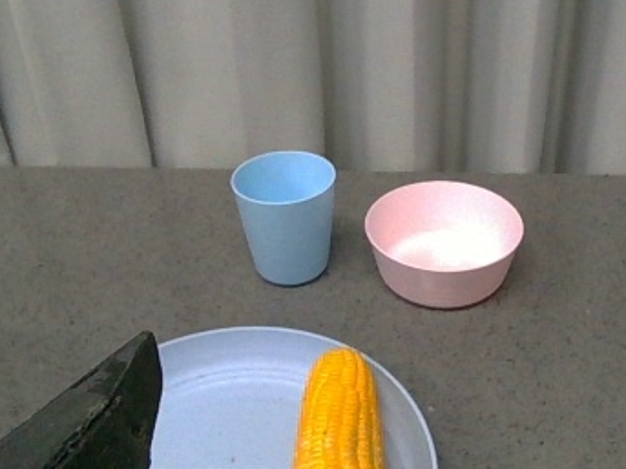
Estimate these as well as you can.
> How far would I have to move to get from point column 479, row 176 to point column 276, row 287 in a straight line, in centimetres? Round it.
~25cm
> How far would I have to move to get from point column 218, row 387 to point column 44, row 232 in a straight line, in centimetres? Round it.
~26cm
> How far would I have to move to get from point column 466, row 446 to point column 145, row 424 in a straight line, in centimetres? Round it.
~36cm
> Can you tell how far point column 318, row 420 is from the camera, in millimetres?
The camera is 390mm from point column 318, row 420.
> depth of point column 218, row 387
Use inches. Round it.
19in or so.
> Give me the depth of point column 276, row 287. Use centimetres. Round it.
Somewhere near 56cm.
